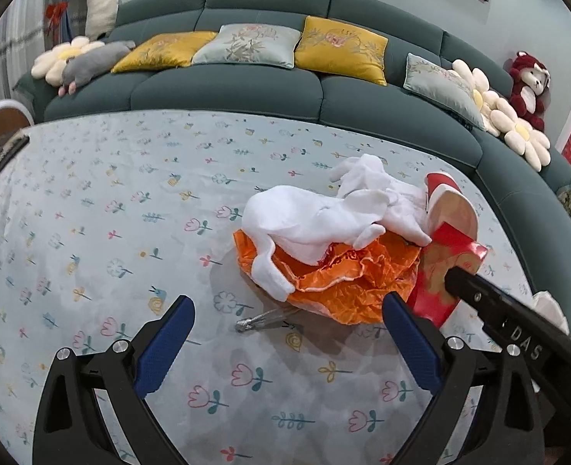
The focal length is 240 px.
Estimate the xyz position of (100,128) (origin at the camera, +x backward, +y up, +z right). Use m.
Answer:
(-0.295, 0.181, -0.331)

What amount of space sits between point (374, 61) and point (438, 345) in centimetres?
107.9

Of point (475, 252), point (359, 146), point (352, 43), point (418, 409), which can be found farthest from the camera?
point (352, 43)

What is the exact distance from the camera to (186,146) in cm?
26.8

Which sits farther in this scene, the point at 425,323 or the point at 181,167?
the point at 181,167

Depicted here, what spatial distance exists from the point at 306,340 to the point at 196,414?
0.278 ft

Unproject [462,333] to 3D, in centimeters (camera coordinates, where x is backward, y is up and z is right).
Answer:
(-14.8, -8.8, 15.2)

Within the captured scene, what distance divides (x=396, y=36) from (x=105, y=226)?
4.891 feet

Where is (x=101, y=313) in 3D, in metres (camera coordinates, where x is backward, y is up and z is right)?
(-0.125, -0.059, -0.132)

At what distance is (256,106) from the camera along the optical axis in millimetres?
659

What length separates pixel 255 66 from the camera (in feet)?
2.339

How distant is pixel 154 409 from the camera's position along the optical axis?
0.309 ft

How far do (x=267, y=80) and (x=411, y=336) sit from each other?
79.5cm

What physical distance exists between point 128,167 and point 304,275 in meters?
0.244

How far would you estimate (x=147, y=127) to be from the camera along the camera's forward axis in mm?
299

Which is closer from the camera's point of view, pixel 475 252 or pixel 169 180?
pixel 475 252

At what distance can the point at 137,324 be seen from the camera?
0.420 feet

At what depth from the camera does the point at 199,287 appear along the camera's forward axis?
0.155 m

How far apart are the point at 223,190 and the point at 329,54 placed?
907 millimetres

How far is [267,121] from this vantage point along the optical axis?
0.338 m

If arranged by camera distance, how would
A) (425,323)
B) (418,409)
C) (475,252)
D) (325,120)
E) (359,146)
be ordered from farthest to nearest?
(325,120)
(359,146)
(475,252)
(418,409)
(425,323)

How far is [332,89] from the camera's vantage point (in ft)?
2.301
